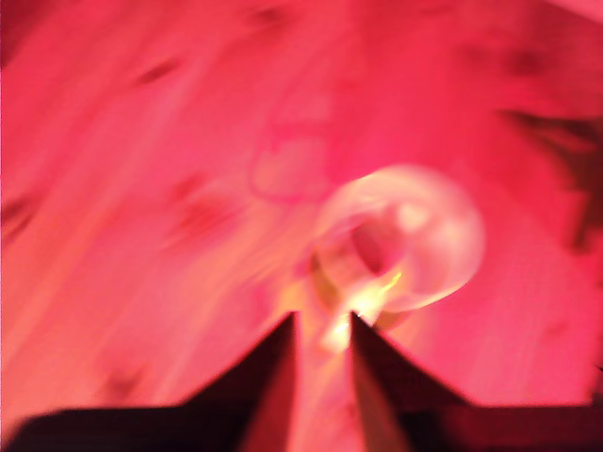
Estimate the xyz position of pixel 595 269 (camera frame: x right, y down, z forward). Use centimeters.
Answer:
(22.9, 3.4, 33.4)

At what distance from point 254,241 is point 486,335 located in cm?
18.1

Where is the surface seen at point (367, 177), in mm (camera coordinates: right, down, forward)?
(40, -29, 253)

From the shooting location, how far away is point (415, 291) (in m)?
0.248

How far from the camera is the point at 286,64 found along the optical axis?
1.196 feet

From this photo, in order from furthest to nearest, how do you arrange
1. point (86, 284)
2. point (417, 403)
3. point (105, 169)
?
1. point (105, 169)
2. point (86, 284)
3. point (417, 403)

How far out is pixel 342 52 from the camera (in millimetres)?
373

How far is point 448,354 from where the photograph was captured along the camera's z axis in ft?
0.999

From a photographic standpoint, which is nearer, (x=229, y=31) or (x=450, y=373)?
(x=450, y=373)

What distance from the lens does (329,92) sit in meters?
0.360

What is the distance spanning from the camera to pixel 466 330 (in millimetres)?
311

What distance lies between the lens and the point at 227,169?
33.1 centimetres

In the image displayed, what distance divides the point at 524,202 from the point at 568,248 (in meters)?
0.048

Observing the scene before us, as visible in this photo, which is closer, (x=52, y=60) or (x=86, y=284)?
(x=86, y=284)

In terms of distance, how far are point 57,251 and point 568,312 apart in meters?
0.374

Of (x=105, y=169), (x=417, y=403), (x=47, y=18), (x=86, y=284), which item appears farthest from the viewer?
(x=47, y=18)

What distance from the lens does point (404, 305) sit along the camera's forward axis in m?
0.240

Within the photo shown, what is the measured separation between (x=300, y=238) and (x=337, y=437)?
5.40 inches

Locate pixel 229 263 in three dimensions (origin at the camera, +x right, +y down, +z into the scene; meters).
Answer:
(-0.051, 0.027, 0.309)

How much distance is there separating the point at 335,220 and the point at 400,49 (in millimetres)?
204

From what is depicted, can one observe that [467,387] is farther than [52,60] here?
No

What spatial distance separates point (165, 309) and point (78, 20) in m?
0.255

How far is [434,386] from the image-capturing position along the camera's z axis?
0.086 meters
